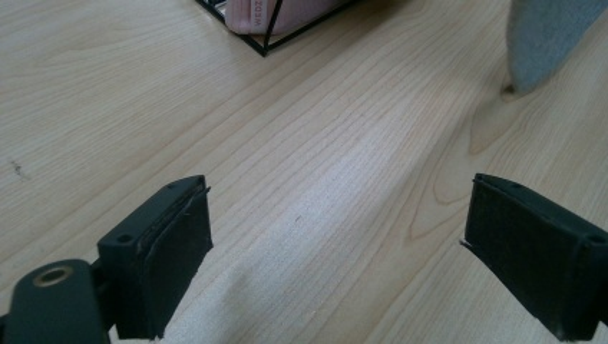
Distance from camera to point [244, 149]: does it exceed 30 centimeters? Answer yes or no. No.
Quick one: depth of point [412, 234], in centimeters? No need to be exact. 16 centimeters.
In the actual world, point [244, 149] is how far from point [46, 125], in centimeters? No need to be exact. 11 centimeters.
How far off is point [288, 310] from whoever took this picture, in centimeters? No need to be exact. 14 centimeters.
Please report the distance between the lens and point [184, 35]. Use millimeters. 217 millimeters.
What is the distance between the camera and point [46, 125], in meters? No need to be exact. 0.17 meters.
